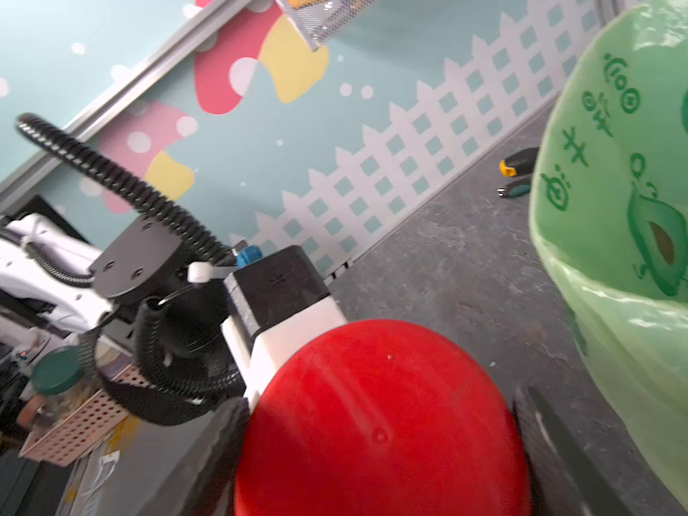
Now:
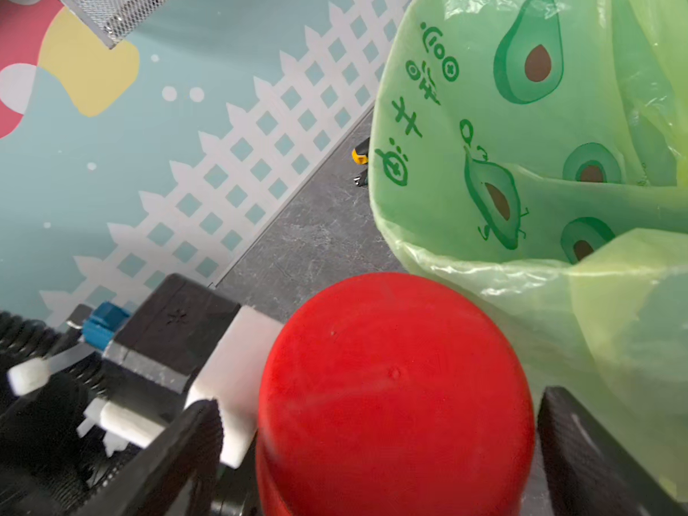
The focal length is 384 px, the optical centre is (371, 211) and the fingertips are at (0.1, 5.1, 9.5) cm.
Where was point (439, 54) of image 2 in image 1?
[619, 85]
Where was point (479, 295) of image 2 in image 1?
[625, 324]
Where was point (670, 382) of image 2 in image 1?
out of view
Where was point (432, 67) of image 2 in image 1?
[609, 99]
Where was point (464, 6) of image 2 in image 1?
[658, 39]
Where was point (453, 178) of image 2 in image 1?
[614, 211]
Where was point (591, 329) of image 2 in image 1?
out of view
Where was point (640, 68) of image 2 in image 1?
out of view
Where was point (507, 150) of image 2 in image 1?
[684, 191]
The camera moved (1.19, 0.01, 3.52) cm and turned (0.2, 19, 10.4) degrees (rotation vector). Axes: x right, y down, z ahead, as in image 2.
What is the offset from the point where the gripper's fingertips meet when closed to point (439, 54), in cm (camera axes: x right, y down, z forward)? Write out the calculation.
Match in image 1: (619, 85)
Lens distortion: small, but non-square pixels can throw off triangulation
Estimated depth ≈ 24.1 cm
Right of the camera ≈ 4.3 cm
Down from the camera ≈ -9.2 cm
Offset = (right, down, depth) - fingertips = (4.3, -9.2, 24.1) - (0.1, 5.1, 9.5) = (4.2, -14.3, 14.6) cm
Would closing now pinch that exact spot? no
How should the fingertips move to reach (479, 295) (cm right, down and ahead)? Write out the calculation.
Match in image 1: (625, 324)
Lens distortion: small, but non-square pixels can throw off triangulation
Estimated depth ≈ 11.4 cm
Right of the camera ≈ 3.2 cm
Down from the camera ≈ 2.3 cm
Offset = (right, down, depth) - fingertips = (3.2, 2.3, 11.4) - (0.1, 5.1, 9.5) = (3.1, -2.8, 1.9) cm
Would closing now pinch that exact spot? no
